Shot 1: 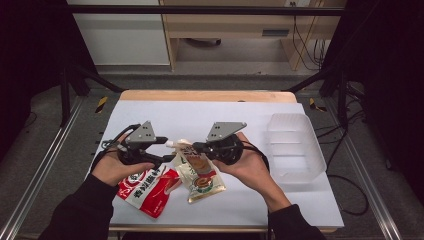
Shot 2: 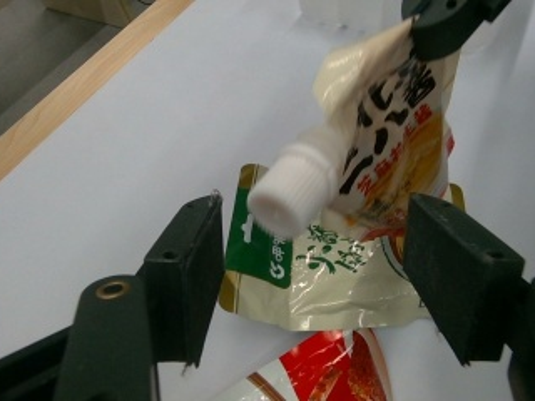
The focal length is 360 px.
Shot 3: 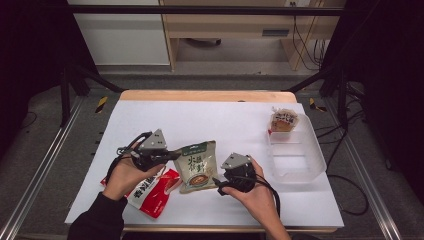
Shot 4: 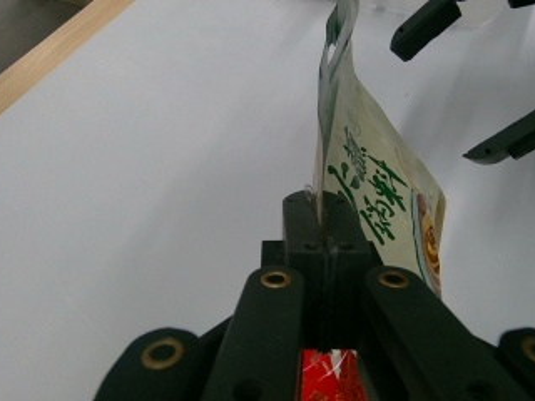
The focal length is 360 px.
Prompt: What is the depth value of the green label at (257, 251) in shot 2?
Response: Looks like 9.8 in.

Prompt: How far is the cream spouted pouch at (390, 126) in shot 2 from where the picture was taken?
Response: 5.1 in from the camera.

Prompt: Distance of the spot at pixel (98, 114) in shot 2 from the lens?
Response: Roughly 15.6 in.

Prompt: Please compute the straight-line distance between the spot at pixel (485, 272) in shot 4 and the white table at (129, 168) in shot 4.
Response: 10.3 in or so.

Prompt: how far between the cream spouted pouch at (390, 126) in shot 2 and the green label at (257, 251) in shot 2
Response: Close to 5.6 in.

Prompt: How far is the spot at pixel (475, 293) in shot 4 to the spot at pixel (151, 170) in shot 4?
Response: About 9.5 in apart.

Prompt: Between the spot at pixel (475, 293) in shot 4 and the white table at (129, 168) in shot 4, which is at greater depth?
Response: That's the white table at (129, 168) in shot 4.

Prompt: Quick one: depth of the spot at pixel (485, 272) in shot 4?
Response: It's roughly 8.5 in from the lens.

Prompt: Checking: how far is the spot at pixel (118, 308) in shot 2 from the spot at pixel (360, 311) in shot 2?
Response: The distance is about 7.6 in.

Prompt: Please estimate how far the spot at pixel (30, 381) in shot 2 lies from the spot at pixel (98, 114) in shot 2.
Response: That's roughly 15.1 in.

